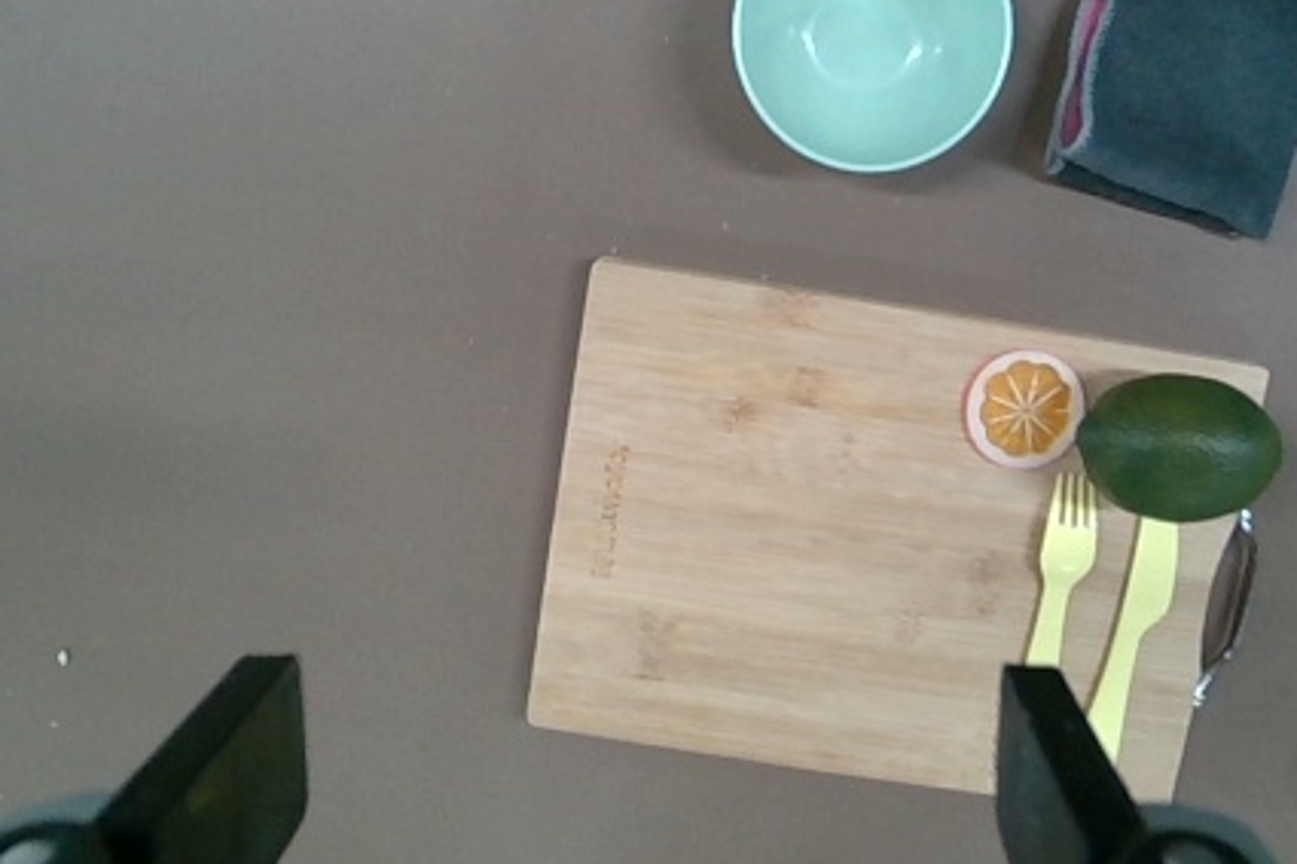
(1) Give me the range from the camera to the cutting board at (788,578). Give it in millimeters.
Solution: approximately 579mm
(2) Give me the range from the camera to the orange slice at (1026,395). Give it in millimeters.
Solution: approximately 562mm
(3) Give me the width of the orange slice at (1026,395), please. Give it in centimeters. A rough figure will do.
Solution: approximately 6cm
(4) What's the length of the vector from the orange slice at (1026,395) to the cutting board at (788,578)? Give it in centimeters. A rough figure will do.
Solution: approximately 15cm
